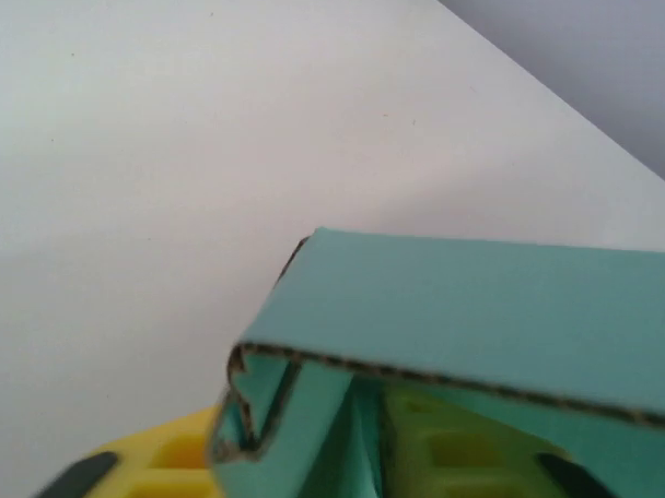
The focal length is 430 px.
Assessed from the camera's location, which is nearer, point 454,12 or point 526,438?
point 526,438

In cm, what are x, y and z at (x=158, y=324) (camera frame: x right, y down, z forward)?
(-7.9, 3.4, 19.1)

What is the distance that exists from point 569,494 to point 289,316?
0.05 metres

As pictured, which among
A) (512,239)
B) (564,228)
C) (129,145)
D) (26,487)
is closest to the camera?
(26,487)

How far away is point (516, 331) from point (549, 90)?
0.59 meters

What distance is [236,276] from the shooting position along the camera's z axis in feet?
0.72

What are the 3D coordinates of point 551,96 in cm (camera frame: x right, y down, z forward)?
(27.9, -19.4, 54.8)

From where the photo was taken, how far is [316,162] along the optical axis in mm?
299

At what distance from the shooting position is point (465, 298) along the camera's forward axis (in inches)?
3.36

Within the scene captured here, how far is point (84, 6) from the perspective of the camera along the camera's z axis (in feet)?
1.02

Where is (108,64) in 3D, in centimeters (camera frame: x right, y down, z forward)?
(-15.0, -12.3, 28.2)

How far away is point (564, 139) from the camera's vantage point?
48.4cm

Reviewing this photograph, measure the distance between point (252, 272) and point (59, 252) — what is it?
0.09 m

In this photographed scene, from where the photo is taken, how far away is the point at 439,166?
354 millimetres

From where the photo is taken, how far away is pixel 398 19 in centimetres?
52.0

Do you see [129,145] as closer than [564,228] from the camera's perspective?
Yes

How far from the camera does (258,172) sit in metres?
0.27

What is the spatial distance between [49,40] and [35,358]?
0.22 m

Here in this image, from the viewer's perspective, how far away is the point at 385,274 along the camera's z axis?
9.3 cm

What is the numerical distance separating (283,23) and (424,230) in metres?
0.26

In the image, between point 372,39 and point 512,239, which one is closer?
point 512,239

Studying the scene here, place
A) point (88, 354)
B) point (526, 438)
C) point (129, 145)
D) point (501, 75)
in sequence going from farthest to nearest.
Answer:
point (501, 75), point (129, 145), point (88, 354), point (526, 438)

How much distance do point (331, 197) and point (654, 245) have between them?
1.086 feet
